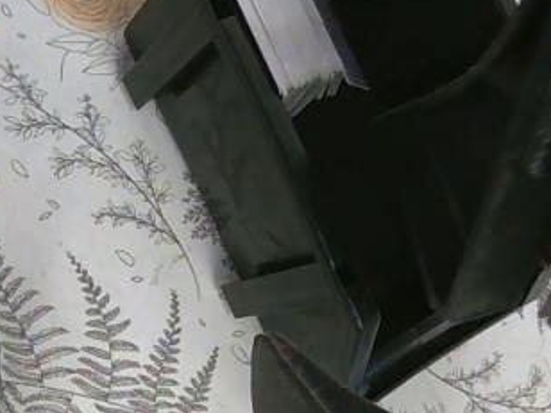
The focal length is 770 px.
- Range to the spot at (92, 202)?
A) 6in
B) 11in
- B)
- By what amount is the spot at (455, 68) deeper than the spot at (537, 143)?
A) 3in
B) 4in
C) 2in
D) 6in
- D)
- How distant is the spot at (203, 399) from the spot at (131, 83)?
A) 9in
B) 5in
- B)
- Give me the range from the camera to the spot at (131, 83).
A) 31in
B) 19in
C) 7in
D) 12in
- D)
